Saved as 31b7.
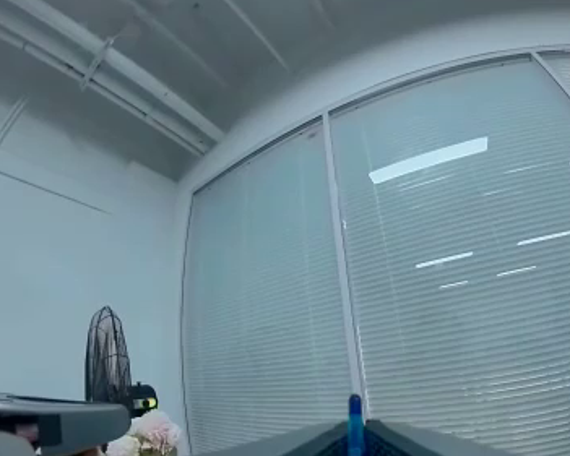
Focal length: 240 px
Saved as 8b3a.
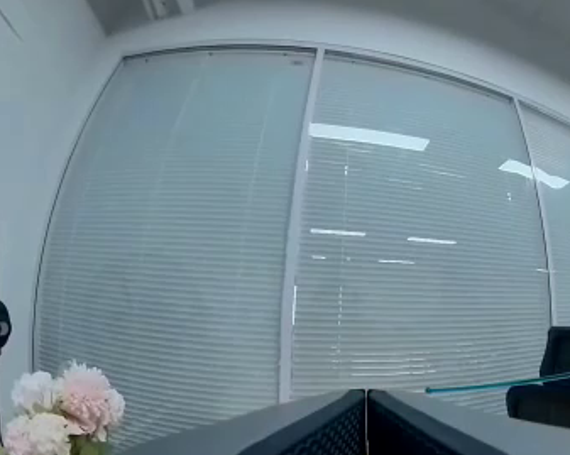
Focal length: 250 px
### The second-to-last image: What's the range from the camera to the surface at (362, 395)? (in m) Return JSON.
{"value_m": 0.67}

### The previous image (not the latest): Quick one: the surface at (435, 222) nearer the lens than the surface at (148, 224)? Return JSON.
{"value": true}

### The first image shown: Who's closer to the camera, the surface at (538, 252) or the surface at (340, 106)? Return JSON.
{"value": "surface at (538, 252)"}

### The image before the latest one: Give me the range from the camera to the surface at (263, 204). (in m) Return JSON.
{"value_m": 1.38}

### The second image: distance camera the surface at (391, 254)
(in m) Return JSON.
{"value_m": 0.84}

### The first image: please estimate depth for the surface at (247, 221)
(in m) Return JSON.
{"value_m": 1.41}

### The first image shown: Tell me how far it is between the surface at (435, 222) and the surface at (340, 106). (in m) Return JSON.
{"value_m": 0.86}

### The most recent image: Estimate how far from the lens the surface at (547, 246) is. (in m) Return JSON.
{"value_m": 0.75}

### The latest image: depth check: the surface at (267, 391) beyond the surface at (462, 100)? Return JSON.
{"value": false}

